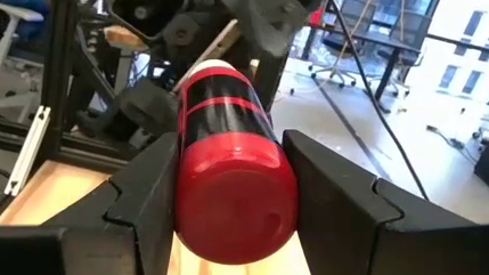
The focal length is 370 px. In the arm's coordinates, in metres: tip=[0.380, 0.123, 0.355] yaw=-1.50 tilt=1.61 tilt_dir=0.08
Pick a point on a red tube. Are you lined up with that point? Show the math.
Red tube: pixel (236, 200)
Going straight down, the gripper lands at: (239, 151)
Offset right in the picture ≈ -0.003 m
Offset up in the picture ≈ -0.023 m
Picture right, in the arm's axes = (cos(yaw), sin(yaw)) = (cos(-1.50), sin(-1.50)) = (0.071, -0.997)
Picture up, in the arm's axes = (-sin(yaw), cos(yaw)) = (0.997, 0.071)
Move = offset right × picture right + offset up × picture up = -0.003 × (0.071, -0.997) + (-0.023) × (0.997, 0.071) = (-0.023, 0.001) m
New position = tip + move = (0.380, 0.123) + (-0.023, 0.001) = (0.357, 0.124) m
Distance to move = √((-0.023)² + 0.001²) = 0.023 m
Lined up (within 0.02 m)? 0.023 ≥ 0.02, so no
